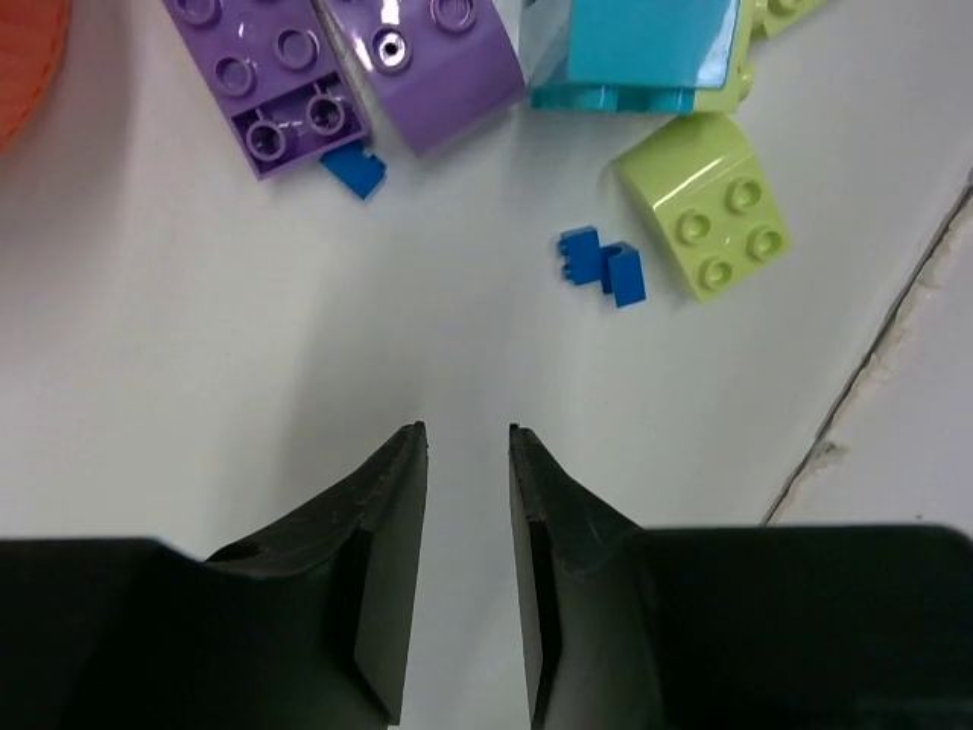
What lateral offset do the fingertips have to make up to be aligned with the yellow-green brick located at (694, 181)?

right by 6.3 centimeters

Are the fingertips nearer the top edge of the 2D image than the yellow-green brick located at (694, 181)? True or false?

false

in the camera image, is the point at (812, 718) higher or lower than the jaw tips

lower

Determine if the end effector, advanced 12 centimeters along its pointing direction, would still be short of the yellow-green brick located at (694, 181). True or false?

false

